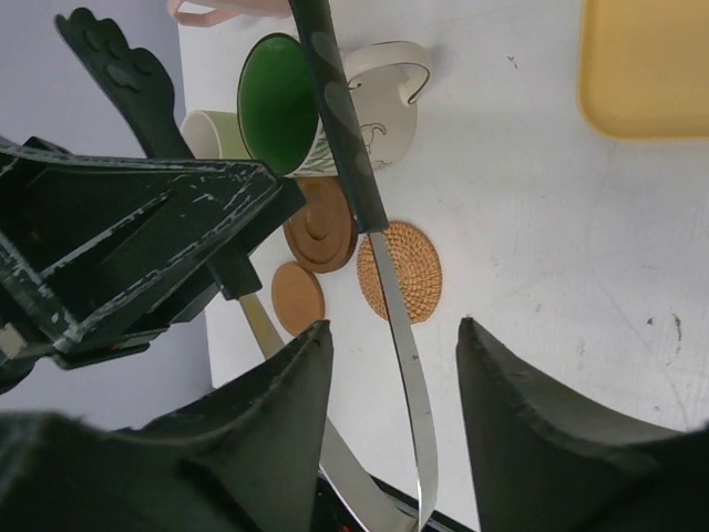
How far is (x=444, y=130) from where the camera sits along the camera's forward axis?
0.388m

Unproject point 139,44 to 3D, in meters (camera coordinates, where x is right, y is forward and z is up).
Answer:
(-0.283, 0.659, 0.292)

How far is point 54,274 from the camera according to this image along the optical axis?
6.35 inches

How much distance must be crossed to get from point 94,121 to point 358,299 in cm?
42.1

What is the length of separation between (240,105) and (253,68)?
0.032m

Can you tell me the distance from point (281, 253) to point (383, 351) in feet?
0.581

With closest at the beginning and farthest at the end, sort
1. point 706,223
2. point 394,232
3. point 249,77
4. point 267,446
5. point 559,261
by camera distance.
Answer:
point 267,446 < point 706,223 < point 559,261 < point 249,77 < point 394,232

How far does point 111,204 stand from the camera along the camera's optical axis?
6.73 inches

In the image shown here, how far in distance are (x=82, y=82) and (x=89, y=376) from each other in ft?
1.269

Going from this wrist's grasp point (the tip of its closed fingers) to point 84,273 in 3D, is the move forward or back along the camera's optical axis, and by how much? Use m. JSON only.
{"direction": "forward", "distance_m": 0.019}

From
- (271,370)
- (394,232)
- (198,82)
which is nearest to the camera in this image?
(271,370)

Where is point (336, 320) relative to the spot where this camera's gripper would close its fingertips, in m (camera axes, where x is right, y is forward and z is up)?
(-0.031, 0.374, -0.040)

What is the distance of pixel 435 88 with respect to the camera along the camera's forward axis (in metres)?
0.388

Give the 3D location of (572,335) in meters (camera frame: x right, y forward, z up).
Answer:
(0.161, 0.338, -0.051)

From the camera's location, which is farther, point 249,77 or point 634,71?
point 249,77

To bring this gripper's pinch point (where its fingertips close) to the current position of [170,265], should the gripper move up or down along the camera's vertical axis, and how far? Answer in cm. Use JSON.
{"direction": "up", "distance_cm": 1.9}

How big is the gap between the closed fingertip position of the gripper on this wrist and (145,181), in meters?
0.099

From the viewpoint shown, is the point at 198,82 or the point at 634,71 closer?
the point at 634,71

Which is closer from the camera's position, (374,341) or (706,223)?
(706,223)

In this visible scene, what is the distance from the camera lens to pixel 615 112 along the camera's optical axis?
0.292 m

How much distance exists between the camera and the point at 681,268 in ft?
0.920

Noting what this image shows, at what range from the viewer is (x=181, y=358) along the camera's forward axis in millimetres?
783

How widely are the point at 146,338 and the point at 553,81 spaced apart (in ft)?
0.970

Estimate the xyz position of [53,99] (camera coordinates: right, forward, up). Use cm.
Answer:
(-35.6, 60.2, 19.8)

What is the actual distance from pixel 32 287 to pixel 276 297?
1.417 ft

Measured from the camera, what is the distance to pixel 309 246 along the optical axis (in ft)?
1.713

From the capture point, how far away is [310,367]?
0.108 meters
